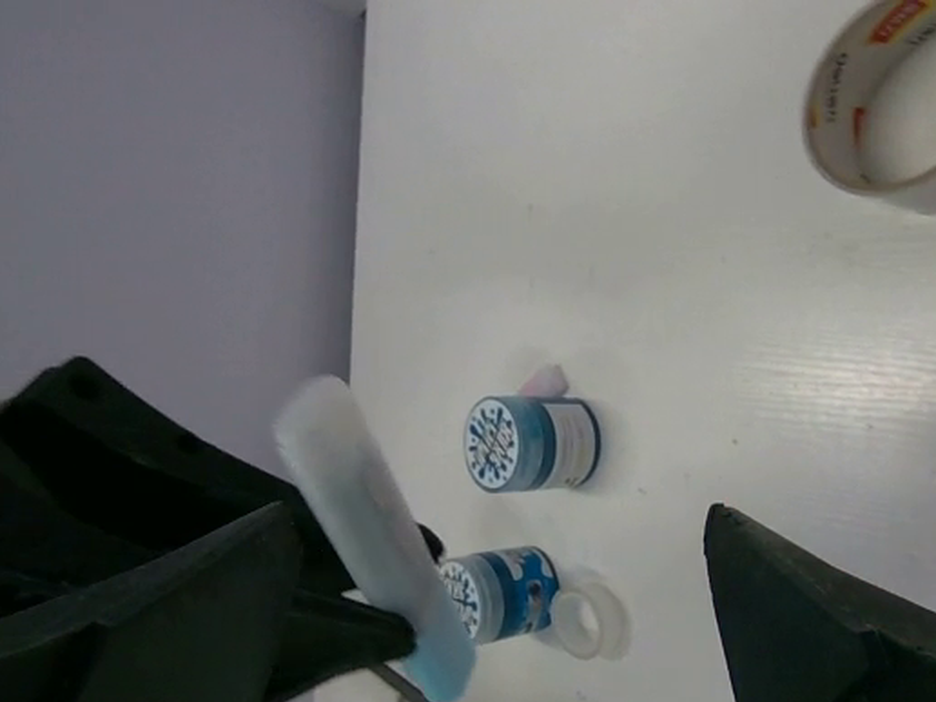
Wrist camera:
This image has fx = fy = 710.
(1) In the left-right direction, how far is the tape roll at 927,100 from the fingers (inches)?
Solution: right 7.3 in
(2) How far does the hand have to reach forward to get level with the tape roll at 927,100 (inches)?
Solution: 9.4 in
